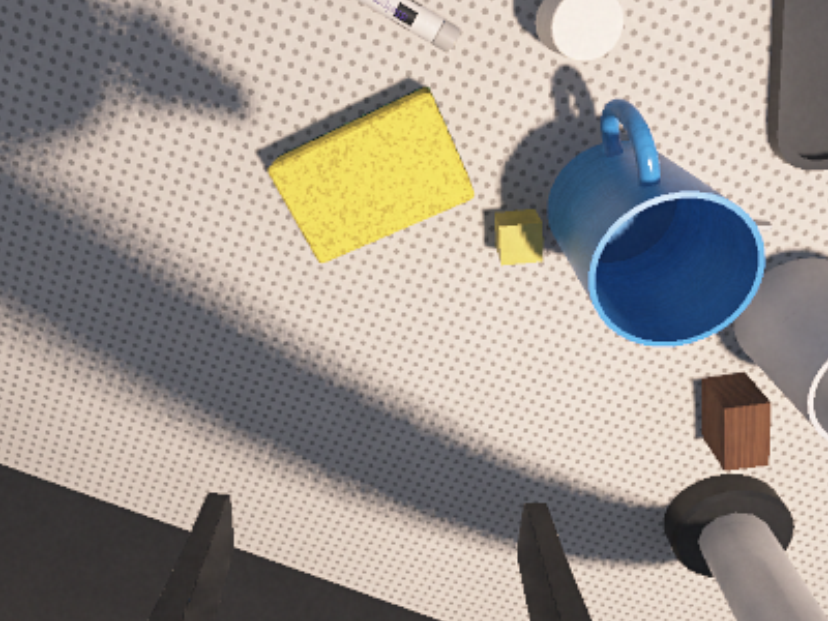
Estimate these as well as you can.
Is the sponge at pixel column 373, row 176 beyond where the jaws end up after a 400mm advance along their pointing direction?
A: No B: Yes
A: No
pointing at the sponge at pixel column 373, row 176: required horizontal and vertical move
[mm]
left: 8mm, up: 11mm
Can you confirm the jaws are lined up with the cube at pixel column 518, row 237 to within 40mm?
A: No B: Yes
A: No
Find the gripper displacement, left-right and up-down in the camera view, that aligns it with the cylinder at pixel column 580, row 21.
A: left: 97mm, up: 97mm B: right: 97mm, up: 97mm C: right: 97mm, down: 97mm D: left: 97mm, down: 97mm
B: right: 97mm, up: 97mm
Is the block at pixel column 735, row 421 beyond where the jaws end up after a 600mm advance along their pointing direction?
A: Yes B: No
B: No
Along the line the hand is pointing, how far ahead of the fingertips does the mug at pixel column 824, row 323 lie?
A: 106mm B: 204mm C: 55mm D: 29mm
B: 204mm
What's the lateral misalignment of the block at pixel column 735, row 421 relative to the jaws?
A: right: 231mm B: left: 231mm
A: right: 231mm
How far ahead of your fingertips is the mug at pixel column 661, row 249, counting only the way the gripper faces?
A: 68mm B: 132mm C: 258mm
C: 258mm
